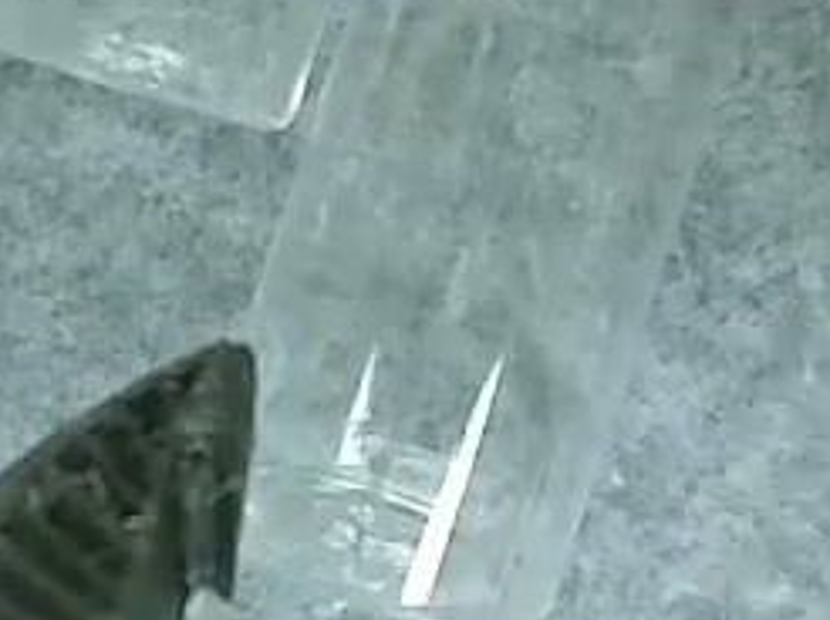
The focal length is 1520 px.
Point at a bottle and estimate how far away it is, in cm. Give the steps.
Pixel: (517, 119)
Edge pixels: (343, 42), (699, 159)
Size in pixels = sqrt((699 - 343)**2 + (159 - 42)**2) = 375 px
Actual size ~ 4.6 cm
Depth = focal length * actual size / size in pixels = 1520 * 4.6 / 375 = 18.6 cm
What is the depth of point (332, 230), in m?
0.191
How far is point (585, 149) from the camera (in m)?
0.189
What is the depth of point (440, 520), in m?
0.189
